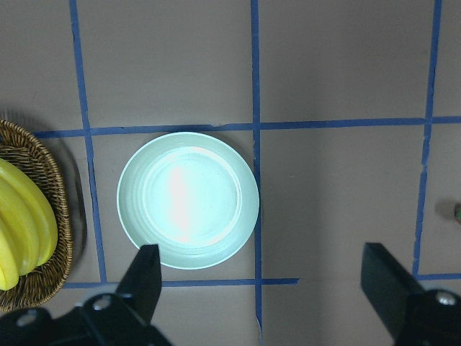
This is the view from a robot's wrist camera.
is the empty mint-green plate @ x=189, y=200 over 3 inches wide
yes
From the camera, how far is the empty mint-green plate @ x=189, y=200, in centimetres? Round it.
Around 49 centimetres.
